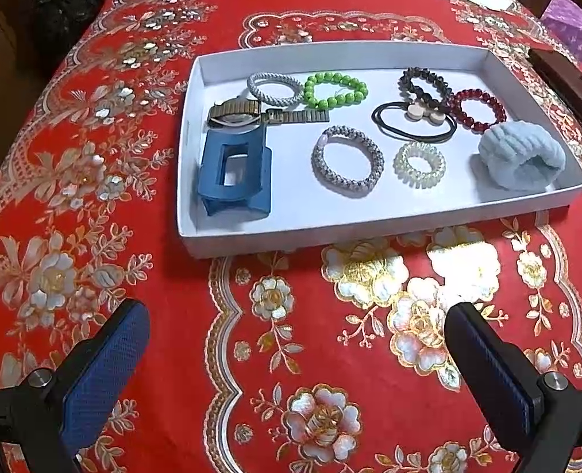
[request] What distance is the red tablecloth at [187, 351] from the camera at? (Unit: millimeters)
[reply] ~207 mm.
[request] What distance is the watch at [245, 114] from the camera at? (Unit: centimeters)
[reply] ~29 cm.
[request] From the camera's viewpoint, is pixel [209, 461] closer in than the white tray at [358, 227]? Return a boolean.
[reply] True
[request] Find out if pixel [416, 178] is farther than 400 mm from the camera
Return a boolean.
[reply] False
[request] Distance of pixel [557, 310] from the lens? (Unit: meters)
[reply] ~0.21 m.
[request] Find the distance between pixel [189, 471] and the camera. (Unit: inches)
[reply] ~7 in.
